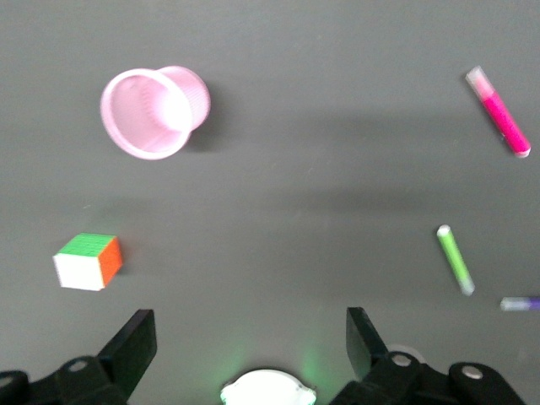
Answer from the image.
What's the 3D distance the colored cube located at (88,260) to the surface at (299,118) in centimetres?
36.4 centimeters.
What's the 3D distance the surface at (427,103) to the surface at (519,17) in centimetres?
11.9 centimeters.
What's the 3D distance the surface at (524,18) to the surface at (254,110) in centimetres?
31.4 centimeters.
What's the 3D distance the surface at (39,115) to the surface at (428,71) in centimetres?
50.5 centimeters.
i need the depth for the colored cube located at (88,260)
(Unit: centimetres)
47.6 centimeters.
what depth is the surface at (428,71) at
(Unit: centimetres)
38.3 centimeters.
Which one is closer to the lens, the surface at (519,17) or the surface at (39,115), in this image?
The surface at (519,17).
